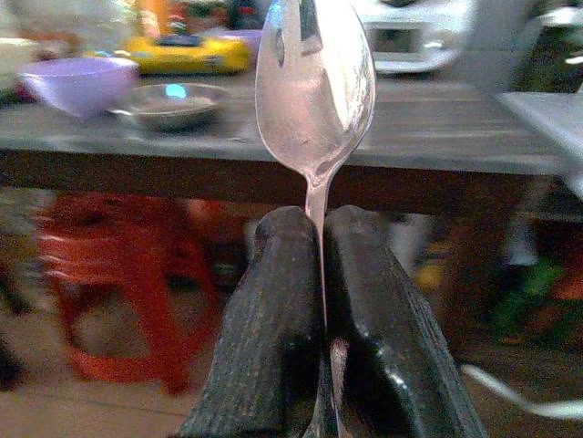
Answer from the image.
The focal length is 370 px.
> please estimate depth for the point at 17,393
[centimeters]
Somewhere near 91.0 centimeters.
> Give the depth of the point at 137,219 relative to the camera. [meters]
Close to 0.809 meters.
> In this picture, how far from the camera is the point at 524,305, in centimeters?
85.8 centimeters from the camera.
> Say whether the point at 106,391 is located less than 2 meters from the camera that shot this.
yes
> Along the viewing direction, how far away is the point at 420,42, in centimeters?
Somewhere near 69.9 centimeters.
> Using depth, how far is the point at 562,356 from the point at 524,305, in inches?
approx 9.8 inches
